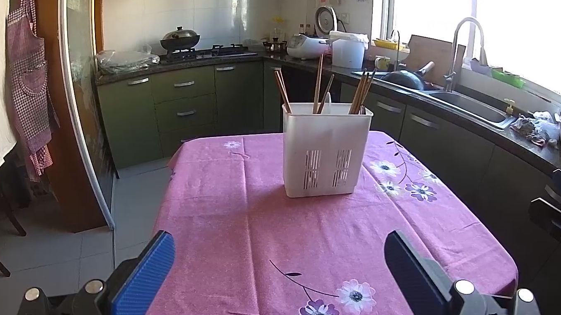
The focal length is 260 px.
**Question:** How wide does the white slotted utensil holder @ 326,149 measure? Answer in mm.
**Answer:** 138 millimetres

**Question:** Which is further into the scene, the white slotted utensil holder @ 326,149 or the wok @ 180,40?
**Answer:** The wok

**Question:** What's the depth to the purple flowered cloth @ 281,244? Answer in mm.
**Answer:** 358 millimetres

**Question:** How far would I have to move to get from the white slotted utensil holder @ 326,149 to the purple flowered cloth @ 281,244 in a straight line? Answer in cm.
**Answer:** 16.6 centimetres

